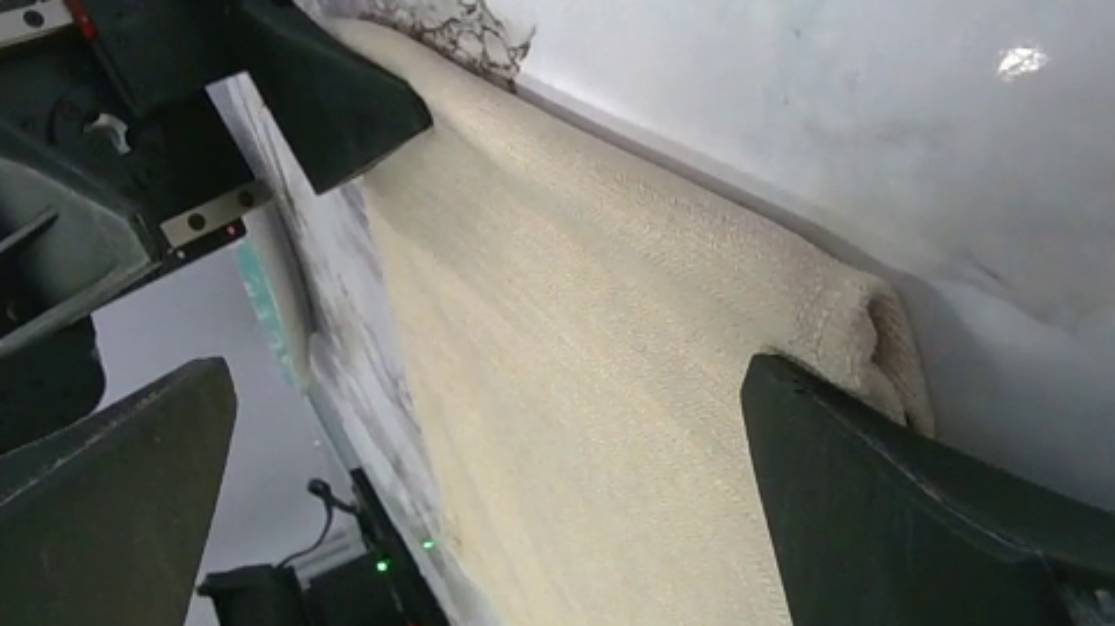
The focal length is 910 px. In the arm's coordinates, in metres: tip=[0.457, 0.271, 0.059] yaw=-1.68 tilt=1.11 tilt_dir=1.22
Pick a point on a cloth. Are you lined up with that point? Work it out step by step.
Cloth: pixel (587, 300)
Where the gripper would land if lowered vertically: (679, 305)
Gap right in the picture: about -0.033 m
Gap up in the picture: about -0.023 m
Picture right, in the arm's axes = (cos(yaw), sin(yaw)) = (cos(-1.68), sin(-1.68)) = (-0.109, -0.994)
Picture up, in the arm's axes = (-sin(yaw), cos(yaw)) = (0.994, -0.109)
Move = gap right * picture right + gap up * picture up = -0.033 * (-0.109, -0.994) + (-0.023) * (0.994, -0.109) = (-0.019, 0.035) m
New position = tip + move = (0.457, 0.271) + (-0.019, 0.035) = (0.438, 0.306) m
Length of the move = sqrt((-0.019)^2 + 0.035^2) = 0.040 m
Lined up (within 0.02 m)? 0.040 >= 0.02, so no
